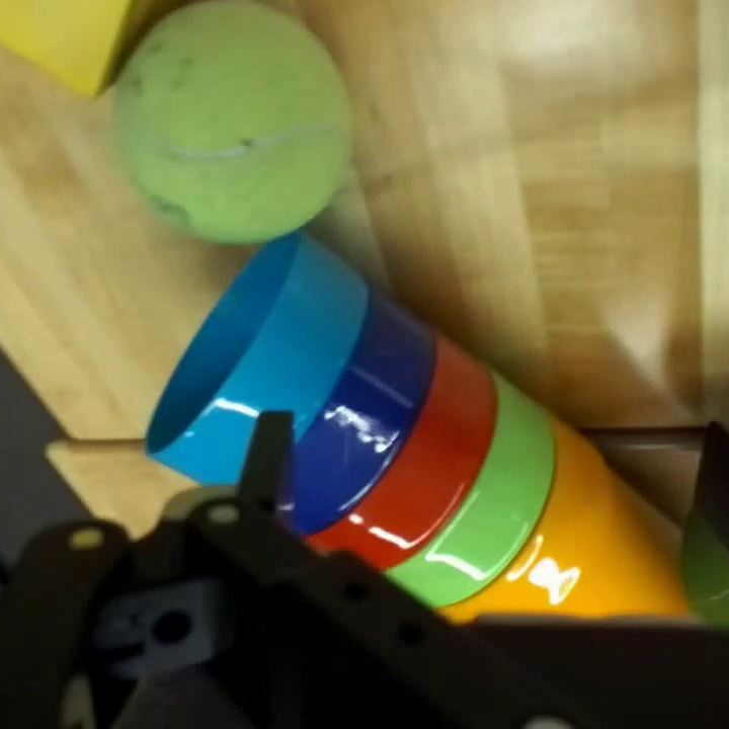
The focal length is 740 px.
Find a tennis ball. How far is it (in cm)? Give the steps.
Position in the image: (233, 122)
Edges: (153, 204), (317, 39)
Size in pixels = sqrt((317 - 153)**2 + (204 - 39)**2) = 233 px
Real size ~ 5.9 cm
Distance from the camera = focal length * real size / size in pixels = 740 * 5.9 / 233 = 18.7 cm
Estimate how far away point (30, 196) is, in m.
0.289
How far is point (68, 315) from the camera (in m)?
0.329
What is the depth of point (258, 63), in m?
0.178
